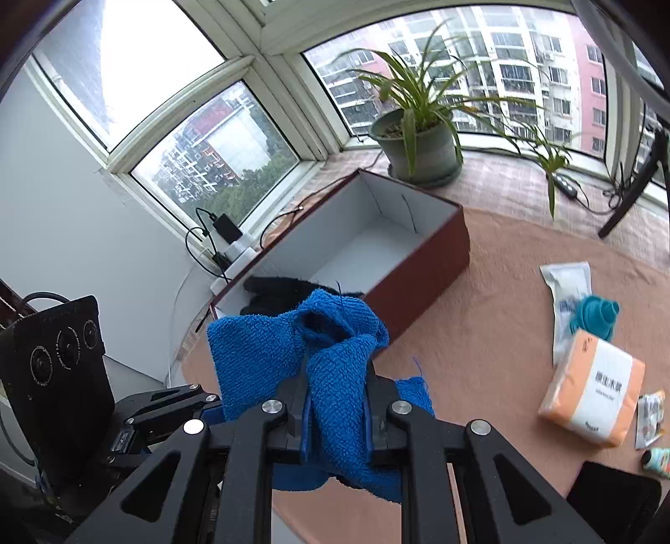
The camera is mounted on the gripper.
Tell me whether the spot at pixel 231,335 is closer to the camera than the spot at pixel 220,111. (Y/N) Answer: Y.
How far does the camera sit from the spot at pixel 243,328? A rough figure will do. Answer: About 0.10 meters.
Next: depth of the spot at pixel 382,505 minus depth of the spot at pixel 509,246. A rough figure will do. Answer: About -0.09 meters.
